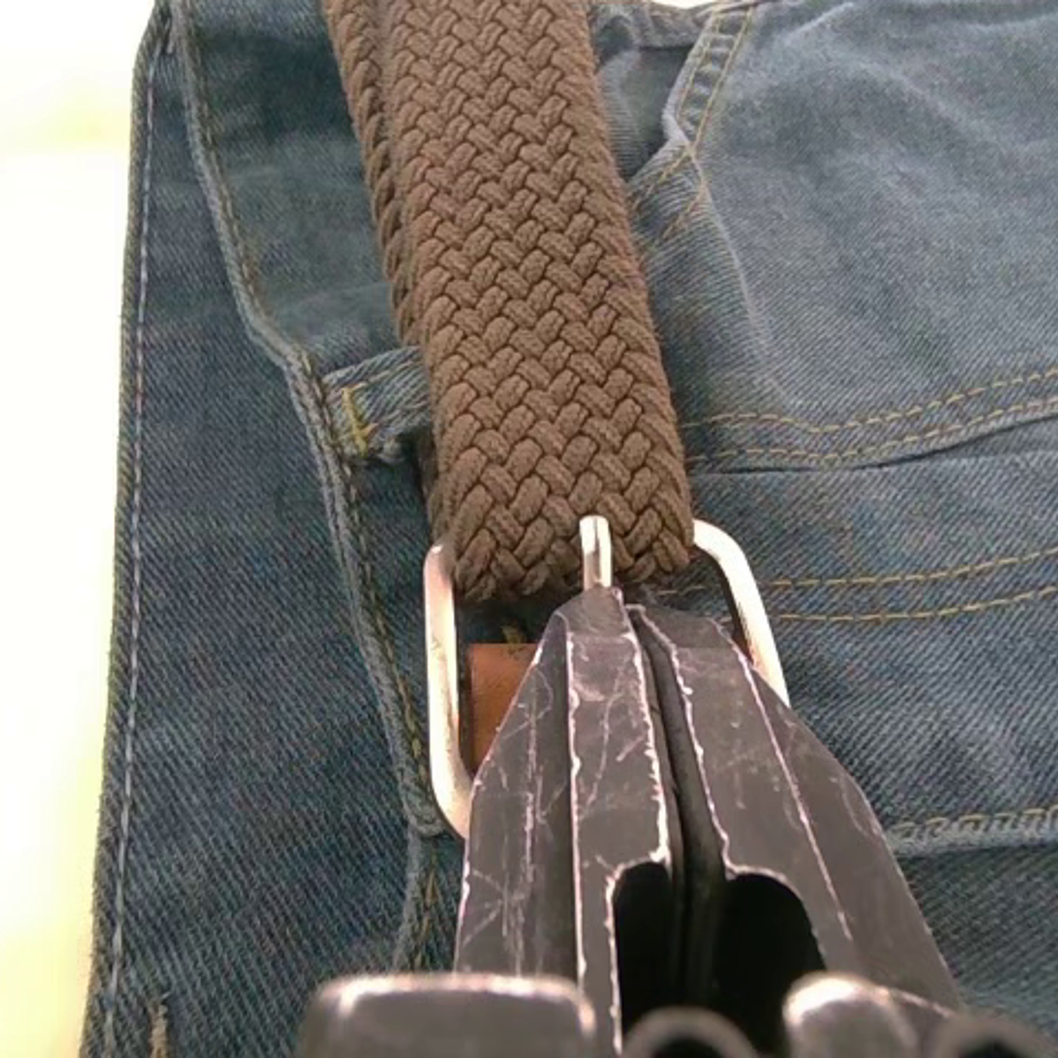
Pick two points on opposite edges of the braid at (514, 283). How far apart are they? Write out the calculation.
True size ≈ 3.8 cm
Opposite edges: (395, 309), (638, 258)
Size in the image = √((638 - 395)² + (309 - 258)²) = 248 px
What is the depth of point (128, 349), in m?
0.149
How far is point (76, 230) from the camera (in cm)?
17.6
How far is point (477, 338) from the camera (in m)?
0.115
